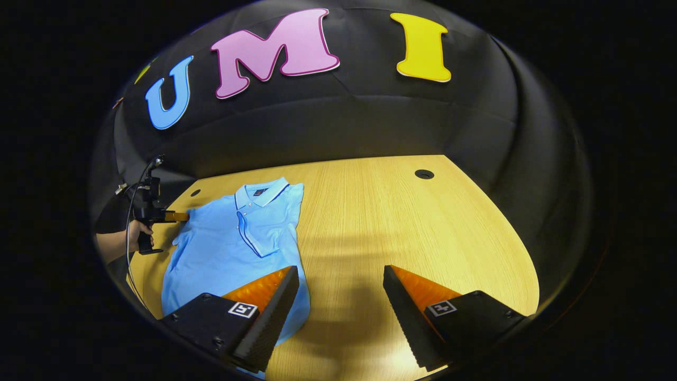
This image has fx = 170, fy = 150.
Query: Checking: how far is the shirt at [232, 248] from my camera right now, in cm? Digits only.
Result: 27.8
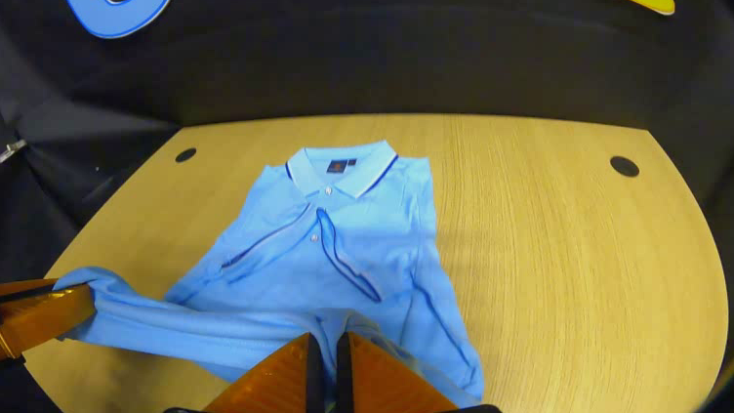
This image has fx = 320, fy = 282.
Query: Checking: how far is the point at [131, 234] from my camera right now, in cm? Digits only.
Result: 43.6
